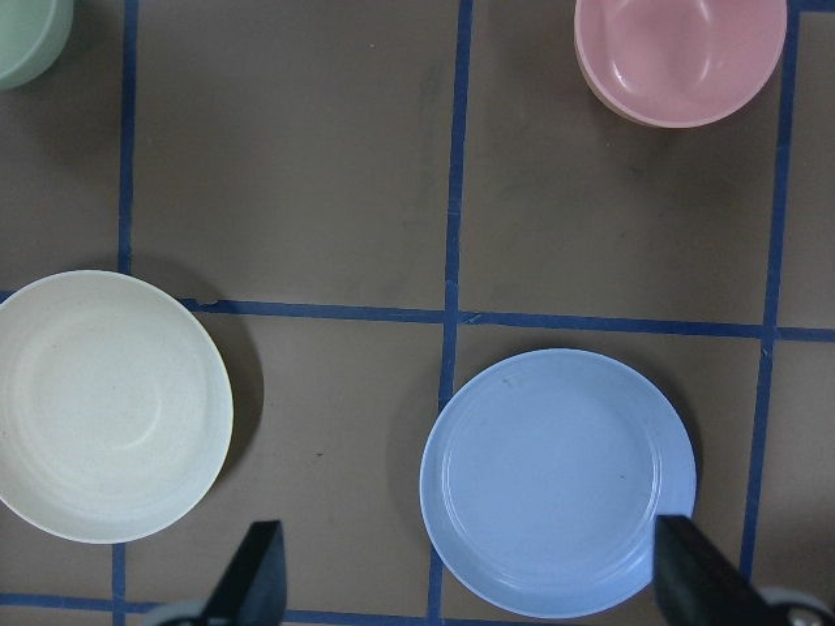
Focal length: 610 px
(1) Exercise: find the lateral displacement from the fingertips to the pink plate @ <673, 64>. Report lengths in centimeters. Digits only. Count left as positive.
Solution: -17.0
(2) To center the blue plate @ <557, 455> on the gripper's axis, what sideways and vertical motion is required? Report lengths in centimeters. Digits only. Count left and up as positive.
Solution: -9.2, -8.4
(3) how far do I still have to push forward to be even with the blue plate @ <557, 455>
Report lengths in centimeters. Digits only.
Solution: 29.4
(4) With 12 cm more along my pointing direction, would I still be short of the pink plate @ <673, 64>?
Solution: yes
